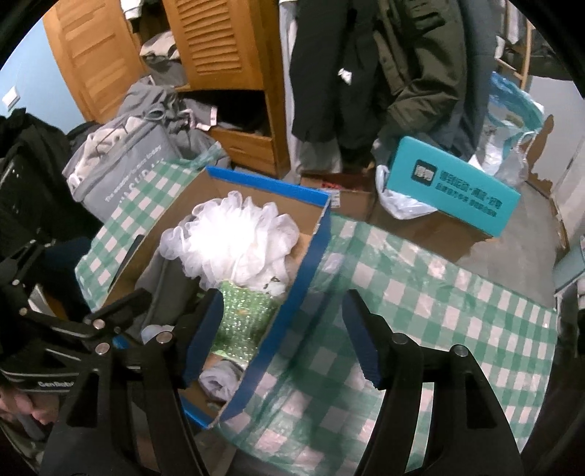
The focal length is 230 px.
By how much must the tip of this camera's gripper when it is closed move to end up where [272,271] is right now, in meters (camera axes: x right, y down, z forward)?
(-0.014, 0.007, 0.151)

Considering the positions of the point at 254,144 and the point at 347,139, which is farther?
the point at 254,144

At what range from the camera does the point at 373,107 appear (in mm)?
467

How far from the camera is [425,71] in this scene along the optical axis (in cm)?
28.1

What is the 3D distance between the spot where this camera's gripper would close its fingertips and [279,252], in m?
0.161

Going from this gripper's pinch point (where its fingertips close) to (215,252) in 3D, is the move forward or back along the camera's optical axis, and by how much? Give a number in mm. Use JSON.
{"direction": "forward", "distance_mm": 126}

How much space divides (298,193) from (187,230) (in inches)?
6.03

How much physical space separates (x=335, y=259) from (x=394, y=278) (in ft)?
0.332

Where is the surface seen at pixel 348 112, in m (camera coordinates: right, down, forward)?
(0.160, -0.307, 0.480)

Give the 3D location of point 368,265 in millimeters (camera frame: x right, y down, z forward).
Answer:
(131, 44, 329)

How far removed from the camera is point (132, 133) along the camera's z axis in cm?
47.4

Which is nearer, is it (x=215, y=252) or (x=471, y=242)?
(x=215, y=252)

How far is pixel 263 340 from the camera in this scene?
0.631 feet

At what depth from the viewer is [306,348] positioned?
0.276 metres

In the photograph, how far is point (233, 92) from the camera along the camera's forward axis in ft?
3.075

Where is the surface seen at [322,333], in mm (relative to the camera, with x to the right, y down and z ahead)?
(53, 132, 284)

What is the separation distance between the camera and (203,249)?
0.256 meters

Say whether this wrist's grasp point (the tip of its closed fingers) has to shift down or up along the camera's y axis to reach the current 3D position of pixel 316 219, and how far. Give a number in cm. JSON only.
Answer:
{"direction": "up", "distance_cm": 6.2}

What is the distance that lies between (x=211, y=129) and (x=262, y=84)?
1.304 feet

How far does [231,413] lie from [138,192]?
561 mm

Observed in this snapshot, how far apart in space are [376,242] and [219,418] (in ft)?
1.066

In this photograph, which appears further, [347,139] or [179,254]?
[347,139]

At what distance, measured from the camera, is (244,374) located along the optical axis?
0.174m

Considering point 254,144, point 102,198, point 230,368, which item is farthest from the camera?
point 254,144

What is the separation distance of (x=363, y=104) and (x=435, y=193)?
0.265 metres

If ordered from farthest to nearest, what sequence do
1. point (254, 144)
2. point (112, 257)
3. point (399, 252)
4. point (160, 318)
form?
point (254, 144) → point (112, 257) → point (399, 252) → point (160, 318)

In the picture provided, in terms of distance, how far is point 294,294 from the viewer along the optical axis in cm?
25.0
